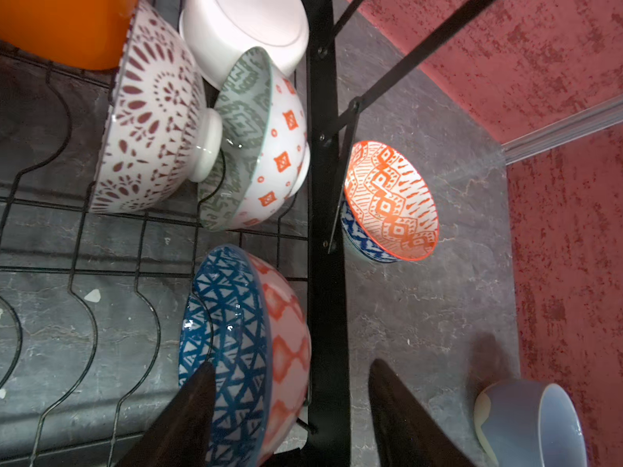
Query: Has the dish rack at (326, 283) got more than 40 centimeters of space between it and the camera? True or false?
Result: false
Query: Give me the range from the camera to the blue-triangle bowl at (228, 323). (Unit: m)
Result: around 0.201 meters
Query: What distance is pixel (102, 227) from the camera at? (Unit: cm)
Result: around 18.1 centimeters
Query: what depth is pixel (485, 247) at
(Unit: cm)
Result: around 48.3 centimeters
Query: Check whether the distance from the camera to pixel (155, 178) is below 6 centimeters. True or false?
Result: false
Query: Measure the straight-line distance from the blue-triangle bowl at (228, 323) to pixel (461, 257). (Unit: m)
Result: around 0.381 meters
